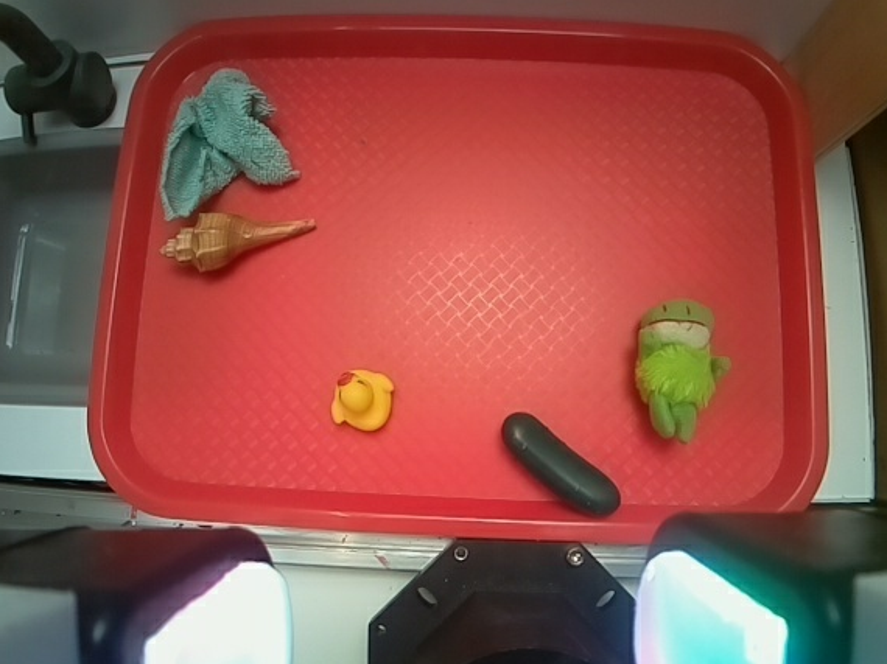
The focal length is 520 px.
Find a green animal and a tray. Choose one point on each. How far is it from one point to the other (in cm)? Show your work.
Green animal: pixel (677, 367), depth ≈ 26.1 cm
Tray: pixel (469, 92), depth ≈ 31.4 cm
Offset across the image ≈ 20.2 cm
Depth offset = 31.4 − 26.1 = 5.3 cm
Total distance = √(offset across the image² + depth offset²) = √(20.2² + 5.3²) = 20.9 cm
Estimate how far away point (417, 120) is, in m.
0.312
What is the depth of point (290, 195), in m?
0.308
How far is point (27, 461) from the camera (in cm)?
30.6
